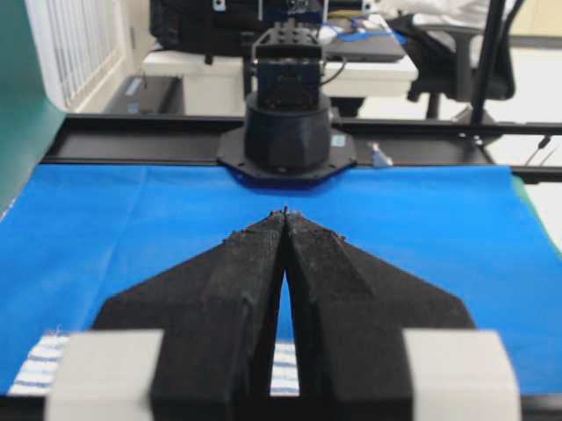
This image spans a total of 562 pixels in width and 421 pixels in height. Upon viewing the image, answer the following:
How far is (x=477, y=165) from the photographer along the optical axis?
85.5cm

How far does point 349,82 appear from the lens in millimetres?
1346

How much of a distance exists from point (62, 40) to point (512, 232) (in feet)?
3.50

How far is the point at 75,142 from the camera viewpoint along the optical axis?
2.999ft

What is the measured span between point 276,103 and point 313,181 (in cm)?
12.1

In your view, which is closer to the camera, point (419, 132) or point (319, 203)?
point (319, 203)

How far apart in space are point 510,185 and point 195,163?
459 mm

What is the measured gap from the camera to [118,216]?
0.72m

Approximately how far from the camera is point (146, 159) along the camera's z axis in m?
0.86

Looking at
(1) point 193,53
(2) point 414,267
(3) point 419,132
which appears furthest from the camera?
(1) point 193,53

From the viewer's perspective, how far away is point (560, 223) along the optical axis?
0.72 m

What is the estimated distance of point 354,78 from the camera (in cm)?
134.2

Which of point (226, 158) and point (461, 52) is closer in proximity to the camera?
point (226, 158)

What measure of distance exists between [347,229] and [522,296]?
8.35 inches

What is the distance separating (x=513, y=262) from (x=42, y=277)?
52.6 centimetres

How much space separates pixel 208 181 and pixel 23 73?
0.33m

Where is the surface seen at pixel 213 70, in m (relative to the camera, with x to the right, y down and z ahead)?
(-0.145, -0.346, 1.415)

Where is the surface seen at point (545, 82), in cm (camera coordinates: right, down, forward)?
(168.5, -76.8, 340.9)

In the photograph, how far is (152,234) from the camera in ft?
2.24

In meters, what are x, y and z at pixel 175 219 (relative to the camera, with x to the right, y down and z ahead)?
(-0.122, 0.016, 0.712)

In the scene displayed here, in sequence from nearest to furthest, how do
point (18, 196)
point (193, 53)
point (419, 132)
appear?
point (18, 196) → point (419, 132) → point (193, 53)

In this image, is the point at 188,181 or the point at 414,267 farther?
the point at 188,181

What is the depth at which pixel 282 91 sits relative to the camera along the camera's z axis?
0.77 m
